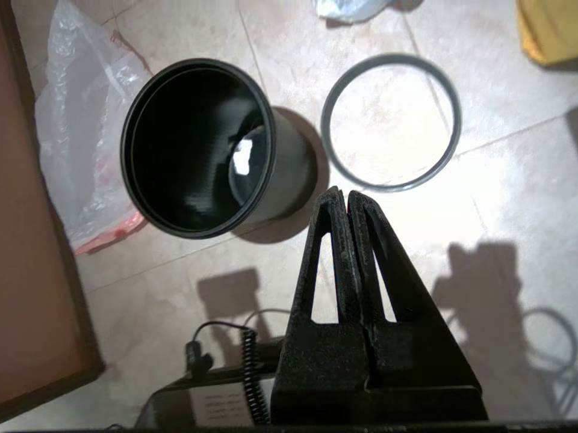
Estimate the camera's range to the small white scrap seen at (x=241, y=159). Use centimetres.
roughly 80.6 centimetres
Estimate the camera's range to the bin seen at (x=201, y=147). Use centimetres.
roughly 73.5 centimetres
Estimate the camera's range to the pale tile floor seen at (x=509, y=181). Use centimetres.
roughly 63.1 centimetres
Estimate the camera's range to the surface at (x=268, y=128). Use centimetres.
roughly 50.6 centimetres
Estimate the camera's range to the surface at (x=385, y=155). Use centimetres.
roughly 70.9 centimetres
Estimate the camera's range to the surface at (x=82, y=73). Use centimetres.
roughly 85.6 centimetres
